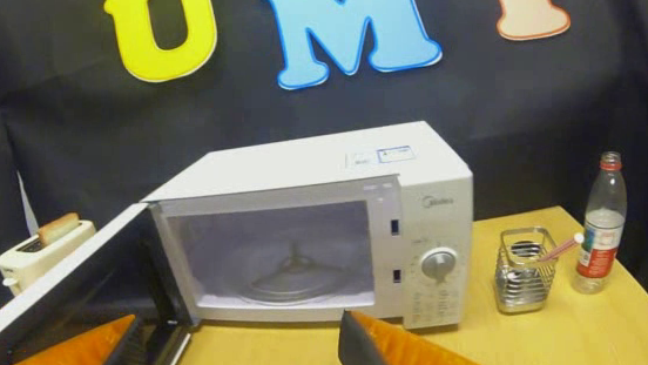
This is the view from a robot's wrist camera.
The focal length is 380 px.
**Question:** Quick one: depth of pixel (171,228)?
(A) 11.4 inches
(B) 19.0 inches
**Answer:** B

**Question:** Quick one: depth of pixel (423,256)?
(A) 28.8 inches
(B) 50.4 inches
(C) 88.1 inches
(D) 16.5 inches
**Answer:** D

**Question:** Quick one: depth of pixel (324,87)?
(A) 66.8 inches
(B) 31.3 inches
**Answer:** B

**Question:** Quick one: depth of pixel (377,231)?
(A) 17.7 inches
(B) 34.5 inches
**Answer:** A

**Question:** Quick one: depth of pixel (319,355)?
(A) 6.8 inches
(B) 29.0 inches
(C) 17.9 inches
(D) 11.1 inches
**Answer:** C

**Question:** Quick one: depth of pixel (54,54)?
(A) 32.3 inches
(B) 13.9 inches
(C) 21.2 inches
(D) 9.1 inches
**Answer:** A

